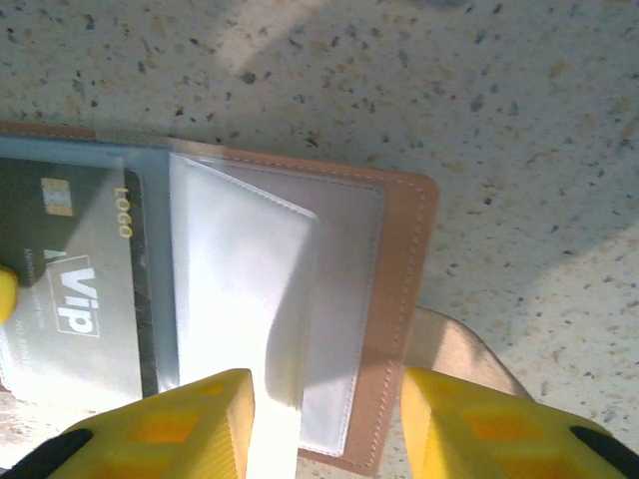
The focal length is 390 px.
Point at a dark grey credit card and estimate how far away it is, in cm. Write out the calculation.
Position in the image: (78, 334)
Endpoints: (20, 284), (148, 284)
Span in the image = 148 − 20 = 128 px
Actual span ≈ 4.2 cm
Depth = focal length × actual span ÷ span in the image = 390 × 4.2 ÷ 128 = 12.8 cm
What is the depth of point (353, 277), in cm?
11.5
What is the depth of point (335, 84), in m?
0.107
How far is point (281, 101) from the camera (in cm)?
11.0
